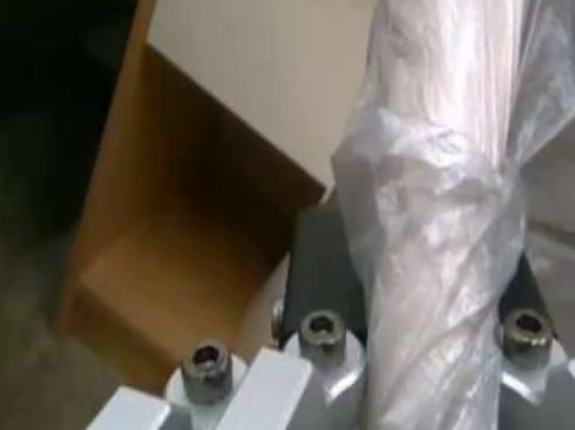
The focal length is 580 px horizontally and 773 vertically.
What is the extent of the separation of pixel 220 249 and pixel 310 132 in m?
0.29

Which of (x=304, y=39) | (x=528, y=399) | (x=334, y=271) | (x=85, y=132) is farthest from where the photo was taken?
(x=85, y=132)

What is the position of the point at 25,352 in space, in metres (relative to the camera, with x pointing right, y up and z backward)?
(-0.249, -0.099, -0.579)

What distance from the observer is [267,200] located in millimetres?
824

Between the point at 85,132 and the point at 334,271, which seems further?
the point at 85,132

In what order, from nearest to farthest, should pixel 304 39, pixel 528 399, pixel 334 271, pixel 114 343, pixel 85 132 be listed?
pixel 528 399
pixel 334 271
pixel 304 39
pixel 114 343
pixel 85 132

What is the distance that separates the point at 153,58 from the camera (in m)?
0.50

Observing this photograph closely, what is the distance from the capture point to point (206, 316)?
636 mm

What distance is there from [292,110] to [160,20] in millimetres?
120

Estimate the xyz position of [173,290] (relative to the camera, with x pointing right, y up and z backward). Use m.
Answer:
(-0.121, -0.061, -0.637)

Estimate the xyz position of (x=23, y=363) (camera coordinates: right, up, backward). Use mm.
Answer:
(-248, -105, -571)

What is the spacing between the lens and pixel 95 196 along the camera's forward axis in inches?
21.56

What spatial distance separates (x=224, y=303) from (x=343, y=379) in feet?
1.88

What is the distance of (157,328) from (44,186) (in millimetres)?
223

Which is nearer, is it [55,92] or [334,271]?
[334,271]

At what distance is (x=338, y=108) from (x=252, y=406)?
36.5 cm

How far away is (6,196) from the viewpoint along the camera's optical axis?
0.67m

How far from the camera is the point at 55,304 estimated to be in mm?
624

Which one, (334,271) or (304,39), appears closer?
(334,271)

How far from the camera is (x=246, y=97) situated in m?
0.46

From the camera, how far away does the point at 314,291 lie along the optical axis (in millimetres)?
110

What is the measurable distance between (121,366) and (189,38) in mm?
279

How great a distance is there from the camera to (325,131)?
445 millimetres
